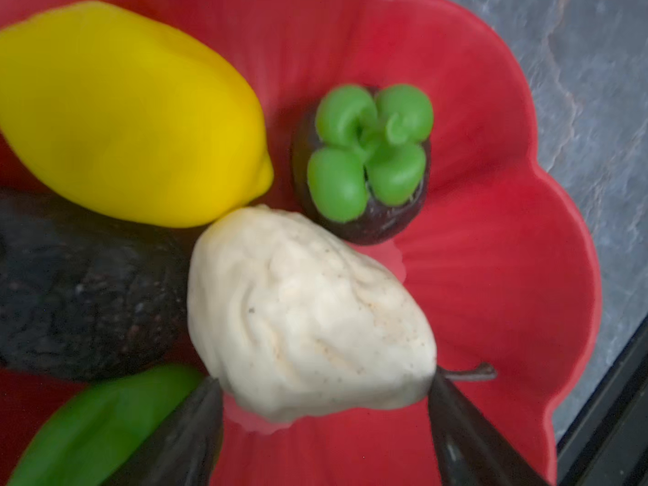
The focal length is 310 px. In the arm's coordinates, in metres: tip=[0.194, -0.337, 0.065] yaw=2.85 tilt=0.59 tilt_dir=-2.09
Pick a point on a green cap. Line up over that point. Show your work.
Green cap: at (369, 145)
Going straight down, the gripper lands at: (327, 387)
Gap right in the image ≈ 0.014 m
Gap up in the image ≈ 0.072 m
Image right, in the arm's axes = (cos(yaw), sin(yaw)) = (cos(2.85), sin(2.85)) = (-0.958, 0.287)
Image up, in the arm's axes = (-sin(yaw), cos(yaw)) = (-0.287, -0.958)
Move = gap right × image right + gap up × image up = 0.014 × (-0.958, 0.287) + 0.072 × (-0.287, -0.958) = (-0.034, -0.065) m
Target = tip + move = (0.194, -0.337) + (-0.034, -0.065) = (0.160, -0.402) m
Distance to move = √((-0.034)² + (-0.065)²) = 0.073 m
Lined up already (within 0.02 m)? 0.073 ≥ 0.02, so no
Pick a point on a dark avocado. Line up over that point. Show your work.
Dark avocado: at (41, 278)
Going straight down, the gripper lands at: (327, 387)
Gap right in the image ≈ -0.083 m
Gap up in the image ≈ 0.033 m
Image right, in the arm's axes = (cos(yaw), sin(yaw)) = (cos(2.85), sin(2.85)) = (-0.958, 0.287)
Image up, in the arm's axes = (-sin(yaw), cos(yaw)) = (-0.287, -0.958)
Move = gap right × image right + gap up × image up = -0.083 × (-0.958, 0.287) + 0.033 × (-0.287, -0.958) = (0.070, -0.055) m
Target = tip + move = (0.194, -0.337) + (0.070, -0.055) = (0.264, -0.392) m
Distance to move = √(0.070² + (-0.055)²) = 0.089 m
Lined up already (within 0.02 m)? 0.089 ≥ 0.02, so no
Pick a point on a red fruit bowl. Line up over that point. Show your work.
Red fruit bowl: at (509, 269)
Going straight down, the gripper lands at: (327, 387)
Gap right in the image ≈ 0.085 m
Gap up in the image ≈ 0.031 m
Image right, in the arm's axes = (cos(yaw), sin(yaw)) = (cos(2.85), sin(2.85)) = (-0.958, 0.287)
Image up, in the arm's axes = (-sin(yaw), cos(yaw)) = (-0.287, -0.958)
Move = gap right × image right + gap up × image up = 0.085 × (-0.958, 0.287) + 0.031 × (-0.287, -0.958) = (-0.090, -0.005) m
Target = tip + move = (0.194, -0.337) + (-0.090, -0.005) = (0.104, -0.342) m
Distance to move = √((-0.090)² + (-0.005)²) = 0.090 m
Lined up already (within 0.02 m)? 0.090 ≥ 0.02, so no
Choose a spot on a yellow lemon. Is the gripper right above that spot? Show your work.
Yellow lemon: at (117, 111)
Going straight down, the gripper lands at: (327, 387)
Gap right in the image ≈ -0.060 m
Gap up in the image ≈ 0.076 m
Image right, in the arm's axes = (cos(yaw), sin(yaw)) = (cos(2.85), sin(2.85)) = (-0.958, 0.287)
Image up, in the arm's axes = (-sin(yaw), cos(yaw)) = (-0.287, -0.958)
Move = gap right × image right + gap up × image up = -0.060 × (-0.958, 0.287) + 0.076 × (-0.287, -0.958) = (0.036, -0.090) m
Target = tip + move = (0.194, -0.337) + (0.036, -0.090) = (0.230, -0.427) m
Distance to move = √(0.036² + (-0.090)²) = 0.097 m
Lined up (within 0.02 m)? 0.097 ≥ 0.02, so no
